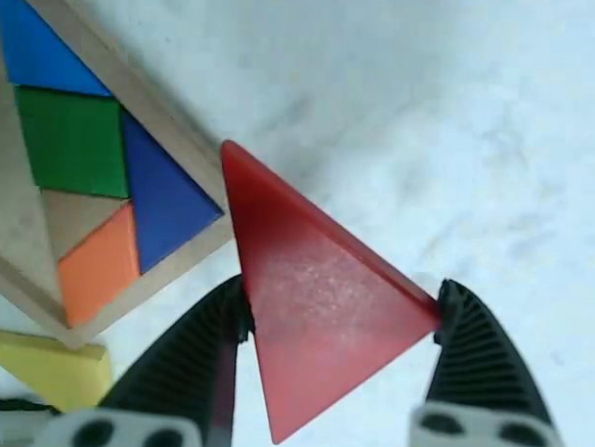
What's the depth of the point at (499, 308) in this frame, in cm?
Approx. 19.1 centimeters
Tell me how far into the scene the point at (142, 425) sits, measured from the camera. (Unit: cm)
Approx. 7.3 centimeters
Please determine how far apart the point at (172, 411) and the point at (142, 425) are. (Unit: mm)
Approx. 9 millimeters
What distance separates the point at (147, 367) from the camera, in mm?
Approx. 90 millimeters
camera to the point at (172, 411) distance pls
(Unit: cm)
Approx. 8.1 centimeters
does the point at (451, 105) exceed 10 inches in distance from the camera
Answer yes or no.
No
